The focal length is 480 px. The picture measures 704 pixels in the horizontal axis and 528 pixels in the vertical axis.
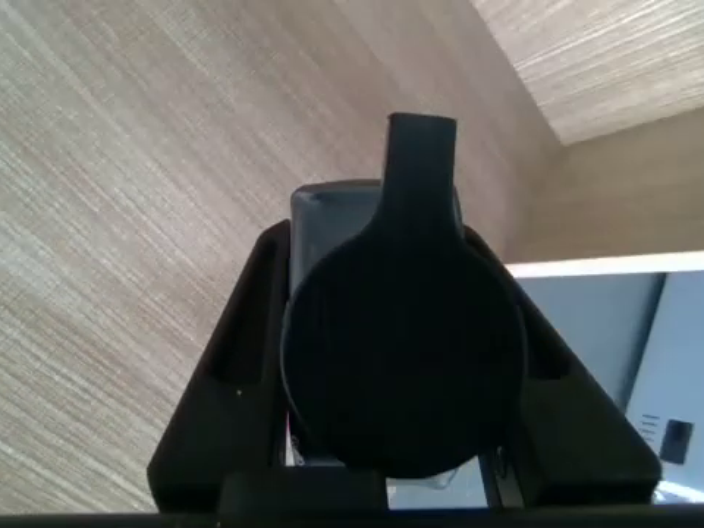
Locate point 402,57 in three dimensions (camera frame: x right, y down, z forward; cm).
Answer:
(3.4, -13.8, 32.0)

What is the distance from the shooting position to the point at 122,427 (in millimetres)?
227

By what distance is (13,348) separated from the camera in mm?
202

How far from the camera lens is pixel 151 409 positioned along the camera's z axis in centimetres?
23.5

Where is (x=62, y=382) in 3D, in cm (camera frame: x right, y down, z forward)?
(-13.4, 5.5, 21.2)

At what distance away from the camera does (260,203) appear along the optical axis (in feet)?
0.872

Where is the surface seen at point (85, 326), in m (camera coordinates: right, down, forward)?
(-0.126, 0.030, 0.220)

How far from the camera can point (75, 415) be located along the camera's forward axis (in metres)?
0.215

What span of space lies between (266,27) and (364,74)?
2.74 inches

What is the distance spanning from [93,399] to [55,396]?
1.6cm

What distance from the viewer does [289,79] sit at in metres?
0.273

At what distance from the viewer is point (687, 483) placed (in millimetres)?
1717

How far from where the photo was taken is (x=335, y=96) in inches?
11.44

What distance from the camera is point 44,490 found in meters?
0.206
